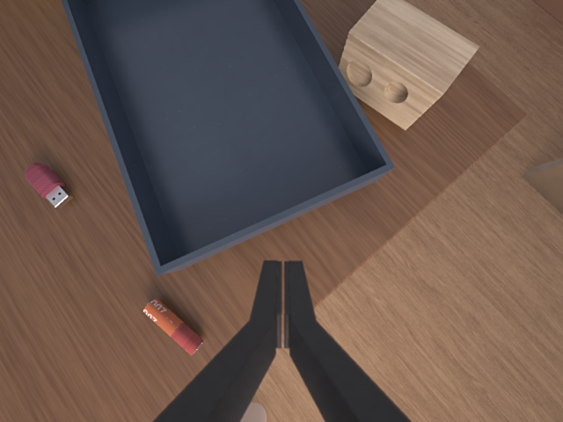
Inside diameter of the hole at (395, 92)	0.017 m
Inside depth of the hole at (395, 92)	0.008 m
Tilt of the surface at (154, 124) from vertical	90°
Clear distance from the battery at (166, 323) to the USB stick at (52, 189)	0.100 m
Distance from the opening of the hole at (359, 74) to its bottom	0.004 m
